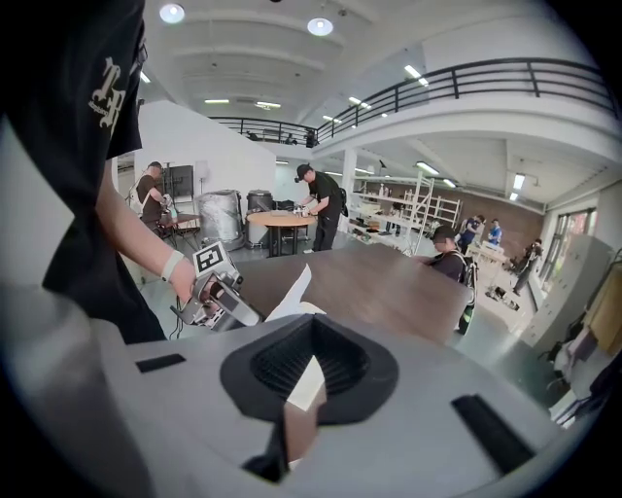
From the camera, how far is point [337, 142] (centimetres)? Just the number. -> 385.3
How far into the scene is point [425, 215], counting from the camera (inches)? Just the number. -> 100.1
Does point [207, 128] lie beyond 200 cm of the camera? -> yes
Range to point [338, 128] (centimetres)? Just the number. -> 454.5
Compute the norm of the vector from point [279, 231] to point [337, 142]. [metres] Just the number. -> 3.613
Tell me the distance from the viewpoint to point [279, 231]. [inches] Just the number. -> 77.1
